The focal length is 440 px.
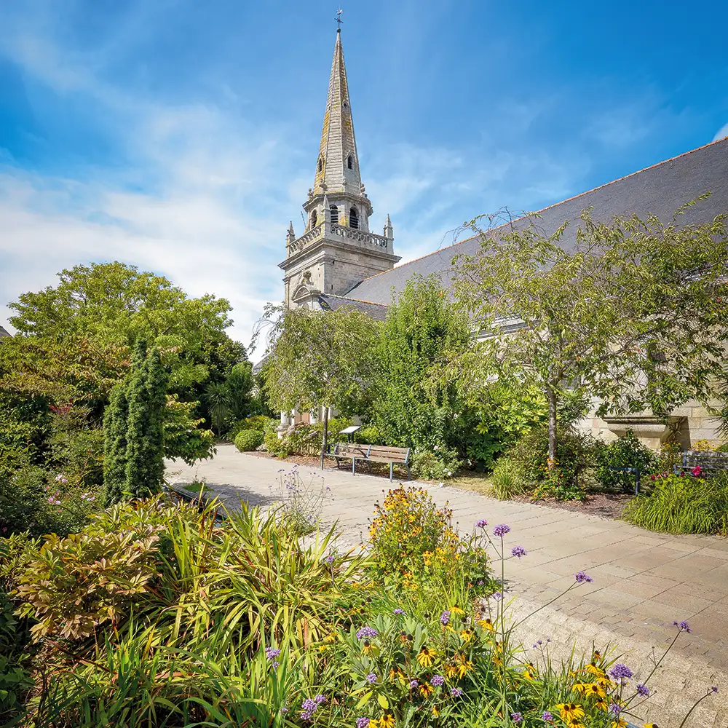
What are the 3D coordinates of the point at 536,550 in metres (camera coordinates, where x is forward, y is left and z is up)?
(4.93, -1.94, -2.08)

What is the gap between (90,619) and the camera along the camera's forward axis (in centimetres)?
265

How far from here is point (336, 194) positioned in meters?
29.6

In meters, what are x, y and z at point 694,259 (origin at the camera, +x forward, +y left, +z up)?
(7.14, -5.37, 1.70)

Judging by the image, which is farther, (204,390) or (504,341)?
(204,390)

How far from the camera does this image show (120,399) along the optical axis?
5766 mm

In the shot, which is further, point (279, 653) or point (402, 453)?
point (402, 453)

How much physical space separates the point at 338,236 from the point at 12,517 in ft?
86.5

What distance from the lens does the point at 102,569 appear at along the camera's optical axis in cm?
281

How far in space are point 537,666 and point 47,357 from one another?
28.0 ft

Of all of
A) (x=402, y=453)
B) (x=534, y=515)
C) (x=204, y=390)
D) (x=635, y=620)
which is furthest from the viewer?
(x=204, y=390)

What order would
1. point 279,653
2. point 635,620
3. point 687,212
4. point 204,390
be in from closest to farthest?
point 279,653 < point 635,620 < point 687,212 < point 204,390

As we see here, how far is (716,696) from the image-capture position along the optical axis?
93.4 inches

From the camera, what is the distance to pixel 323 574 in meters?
3.38

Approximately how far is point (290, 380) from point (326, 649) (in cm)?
1081

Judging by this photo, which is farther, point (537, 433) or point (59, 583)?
point (537, 433)

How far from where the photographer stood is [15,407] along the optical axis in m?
6.61

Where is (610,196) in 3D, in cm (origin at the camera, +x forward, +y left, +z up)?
(1500, -840, 569)

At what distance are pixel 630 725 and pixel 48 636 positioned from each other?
3.32 metres

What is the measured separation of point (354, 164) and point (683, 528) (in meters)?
30.3

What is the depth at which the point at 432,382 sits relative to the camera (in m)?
9.45

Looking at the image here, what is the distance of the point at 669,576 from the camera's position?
415cm

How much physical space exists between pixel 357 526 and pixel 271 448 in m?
10.3
